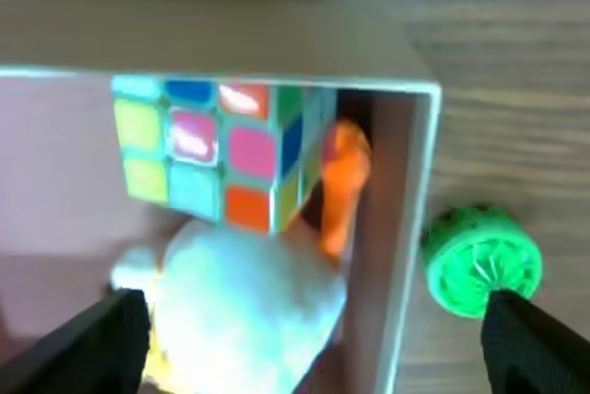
- fingertip-to-small pastel puzzle cube distance: 67mm
